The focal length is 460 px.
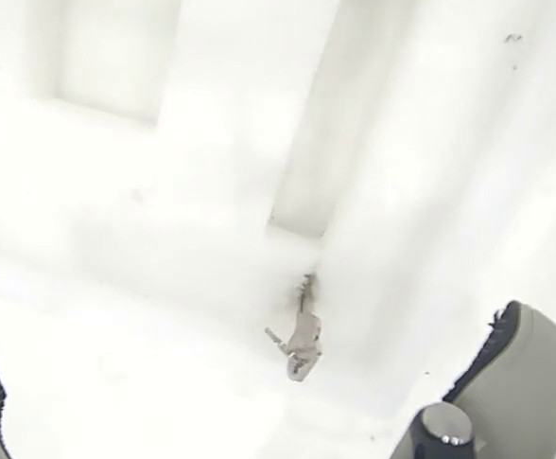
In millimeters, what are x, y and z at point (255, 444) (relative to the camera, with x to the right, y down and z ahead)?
(-13, 120, 238)

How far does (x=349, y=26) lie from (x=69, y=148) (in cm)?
10.4

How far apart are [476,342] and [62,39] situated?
8.33 inches

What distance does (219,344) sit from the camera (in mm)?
221

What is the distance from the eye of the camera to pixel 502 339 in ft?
0.307

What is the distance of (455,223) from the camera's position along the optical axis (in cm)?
17.8

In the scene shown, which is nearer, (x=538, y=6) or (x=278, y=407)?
(x=538, y=6)

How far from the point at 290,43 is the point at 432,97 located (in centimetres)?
5.0

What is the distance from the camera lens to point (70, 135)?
0.521ft

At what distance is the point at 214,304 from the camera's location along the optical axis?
0.181 m

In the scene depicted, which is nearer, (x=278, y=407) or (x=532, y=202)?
(x=532, y=202)

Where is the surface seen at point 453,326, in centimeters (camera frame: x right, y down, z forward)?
(7.9, 4.5, 21.3)

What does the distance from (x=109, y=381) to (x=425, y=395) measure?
167mm

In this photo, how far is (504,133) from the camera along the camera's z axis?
0.169 m

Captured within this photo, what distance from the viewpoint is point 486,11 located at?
0.154 meters

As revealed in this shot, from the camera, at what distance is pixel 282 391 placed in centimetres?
22.7

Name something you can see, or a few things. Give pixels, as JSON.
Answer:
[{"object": "key", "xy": [302, 343]}]
